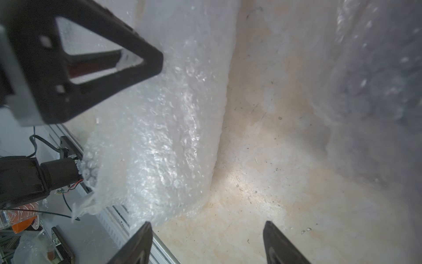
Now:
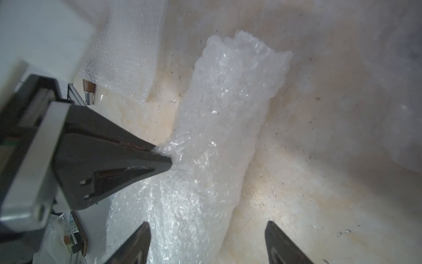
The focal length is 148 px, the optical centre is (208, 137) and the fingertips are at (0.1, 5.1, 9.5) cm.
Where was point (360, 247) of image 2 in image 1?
[318, 241]
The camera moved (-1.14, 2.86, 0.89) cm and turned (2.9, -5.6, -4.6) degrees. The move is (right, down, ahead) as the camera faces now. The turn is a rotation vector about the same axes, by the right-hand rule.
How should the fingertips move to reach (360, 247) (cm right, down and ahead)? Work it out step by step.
Match in image 1: (318, 241)
Lens distortion: small
Corrected for the turn = (318, 241) rotated by (-2.9, 5.6, 4.6) degrees = (337, 272)
Parallax in y = 272 - 247 = 25 px
Pixels from centre = 272 - 137 = 135 px
Depth = (focal length · move down - pixels from centre · move ahead) / parallax = (148 · 2.86 - 135 · 0.89) / 25 = (423.28 - 120.15) / 25 = 303.13 / 25 = 12.1 cm
Right of the camera ≈ 12.5 cm
Down from the camera ≈ 8.4 cm
Offset = (right, down, depth) - fingertips = (12.5, 8.4, 12.1) - (0.1, 5.1, 9.5) = (12.4, 3.3, 2.6) cm
Between the fingers? no
